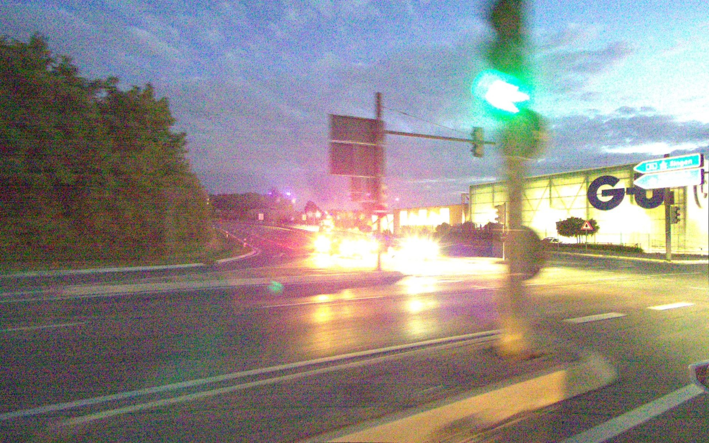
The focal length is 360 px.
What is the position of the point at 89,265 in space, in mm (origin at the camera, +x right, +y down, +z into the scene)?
(-12302, 1822, 16726)

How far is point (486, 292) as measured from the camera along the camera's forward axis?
9.66 m

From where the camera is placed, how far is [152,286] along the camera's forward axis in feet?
32.7

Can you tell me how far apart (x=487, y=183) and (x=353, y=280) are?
6700 centimetres

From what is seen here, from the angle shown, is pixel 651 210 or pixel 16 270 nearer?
pixel 16 270

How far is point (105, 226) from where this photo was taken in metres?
20.2

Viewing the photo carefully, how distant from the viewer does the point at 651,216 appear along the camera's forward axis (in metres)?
49.2

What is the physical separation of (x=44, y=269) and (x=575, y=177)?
213 ft

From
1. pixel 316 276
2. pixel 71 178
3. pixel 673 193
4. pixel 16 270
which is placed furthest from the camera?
pixel 673 193

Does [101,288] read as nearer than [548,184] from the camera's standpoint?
Yes

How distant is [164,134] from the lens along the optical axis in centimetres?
2936

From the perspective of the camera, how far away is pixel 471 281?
473 inches

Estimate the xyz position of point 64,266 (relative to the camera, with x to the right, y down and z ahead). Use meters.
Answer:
(-13.10, 1.81, 16.29)

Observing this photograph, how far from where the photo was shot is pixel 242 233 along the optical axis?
220 ft

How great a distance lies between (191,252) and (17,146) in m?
14.2

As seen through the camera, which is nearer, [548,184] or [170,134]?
[170,134]

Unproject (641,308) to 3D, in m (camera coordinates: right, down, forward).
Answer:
(5.80, 1.66, 7.42)

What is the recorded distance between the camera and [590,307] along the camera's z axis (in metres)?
7.52

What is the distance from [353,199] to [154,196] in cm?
1991

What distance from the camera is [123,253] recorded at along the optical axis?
836 inches

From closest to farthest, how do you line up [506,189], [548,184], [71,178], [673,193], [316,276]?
[506,189]
[316,276]
[71,178]
[673,193]
[548,184]

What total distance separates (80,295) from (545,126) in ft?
33.6

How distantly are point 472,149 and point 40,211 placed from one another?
2251cm
